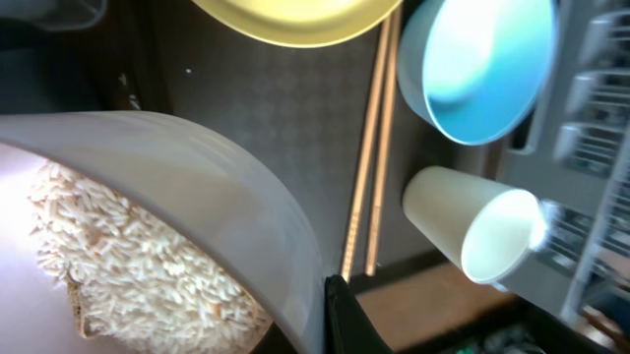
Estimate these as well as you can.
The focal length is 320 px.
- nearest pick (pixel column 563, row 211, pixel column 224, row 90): Pixel column 224, row 90
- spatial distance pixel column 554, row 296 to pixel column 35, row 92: 42.1 cm
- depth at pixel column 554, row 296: 29.6 cm
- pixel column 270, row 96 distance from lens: 21.5 cm
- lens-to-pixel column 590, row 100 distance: 24.5 cm
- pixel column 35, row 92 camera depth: 16.4 cm
